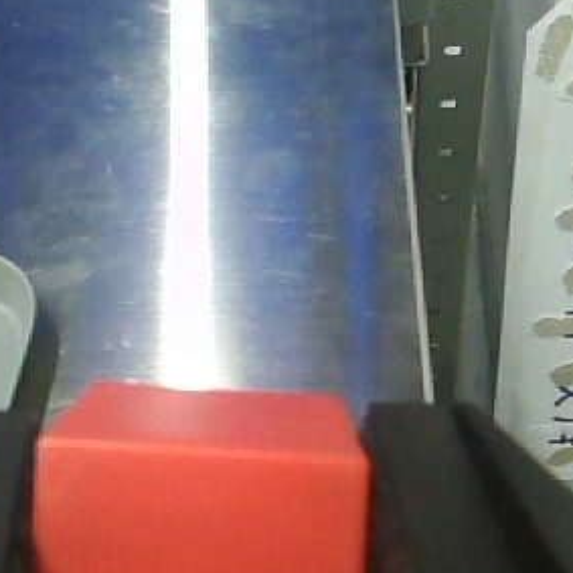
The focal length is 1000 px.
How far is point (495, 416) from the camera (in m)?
1.07
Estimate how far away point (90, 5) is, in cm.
48.3
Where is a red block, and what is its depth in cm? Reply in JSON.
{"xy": [201, 531], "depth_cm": 9.6}
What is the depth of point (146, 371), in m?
0.33
